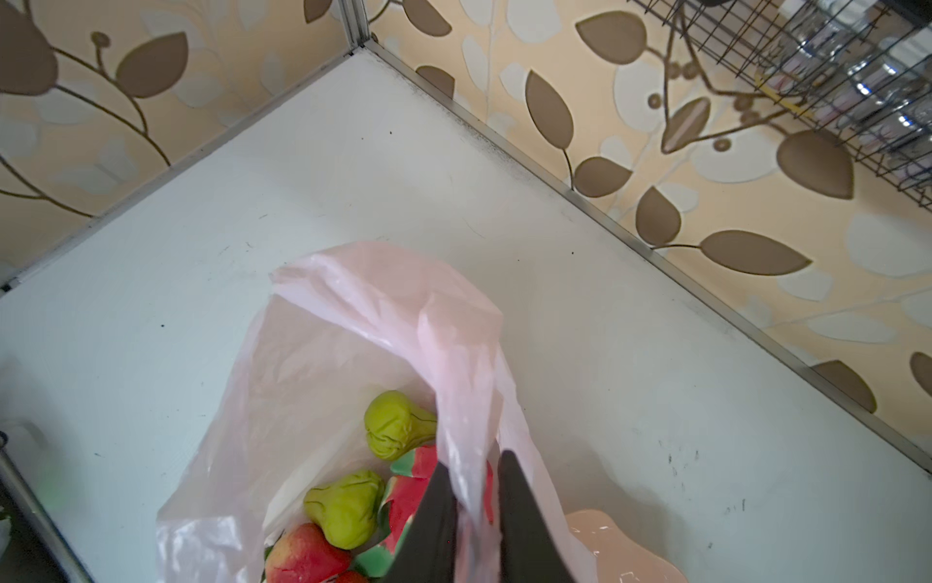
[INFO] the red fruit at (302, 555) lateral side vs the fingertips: left
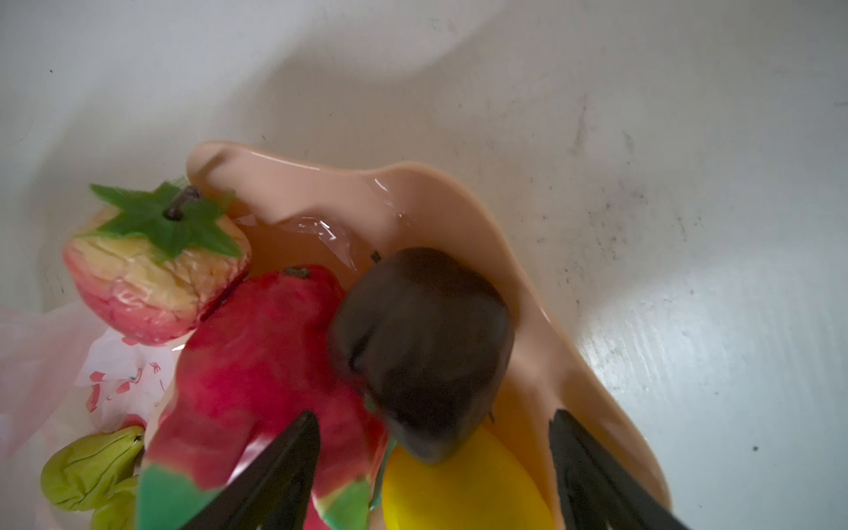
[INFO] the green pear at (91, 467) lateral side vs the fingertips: left
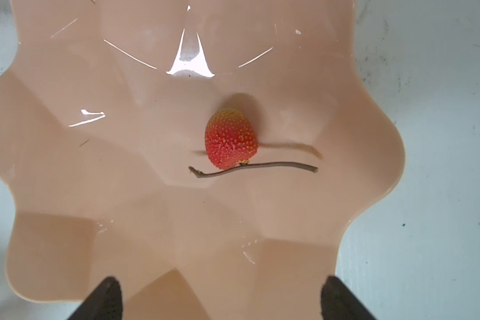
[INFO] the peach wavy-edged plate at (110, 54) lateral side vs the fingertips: left
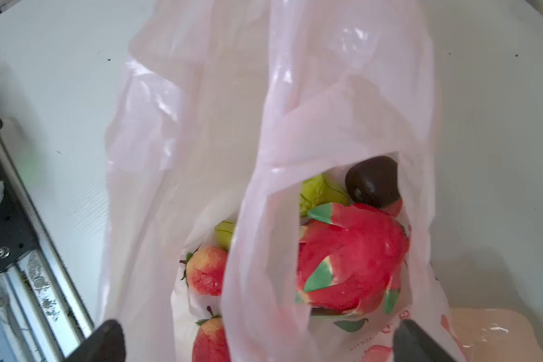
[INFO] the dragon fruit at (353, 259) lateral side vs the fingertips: right
